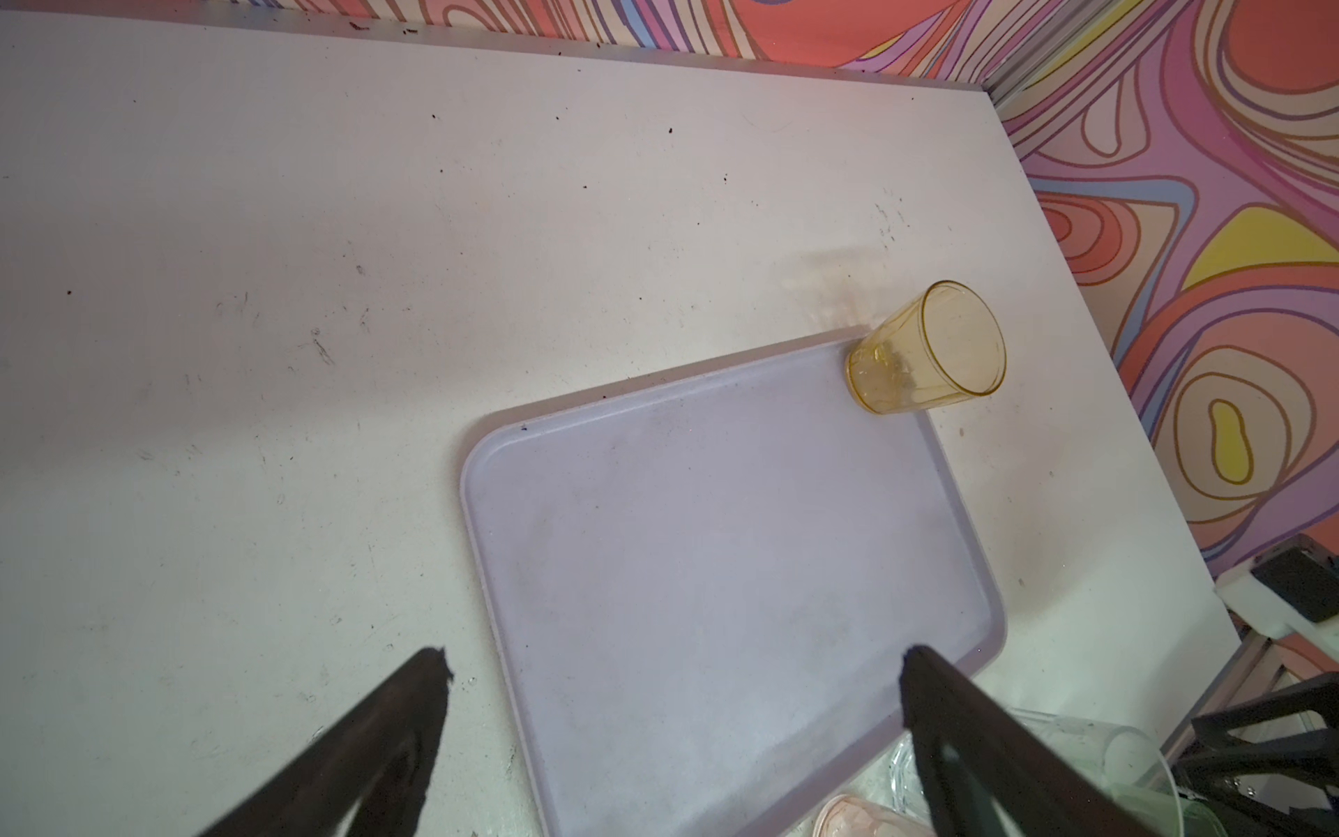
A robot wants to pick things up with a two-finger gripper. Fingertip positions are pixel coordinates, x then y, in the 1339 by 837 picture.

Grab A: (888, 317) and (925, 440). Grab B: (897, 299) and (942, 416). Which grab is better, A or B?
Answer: B

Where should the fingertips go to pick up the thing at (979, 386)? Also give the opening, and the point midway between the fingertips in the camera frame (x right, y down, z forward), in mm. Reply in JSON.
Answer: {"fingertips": [[905, 297], [958, 410]], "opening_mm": 90, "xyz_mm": [198, -41, 358]}

